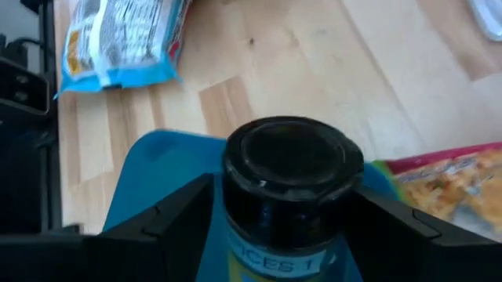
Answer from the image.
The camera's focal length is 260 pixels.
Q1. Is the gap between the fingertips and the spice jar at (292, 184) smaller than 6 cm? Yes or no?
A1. yes

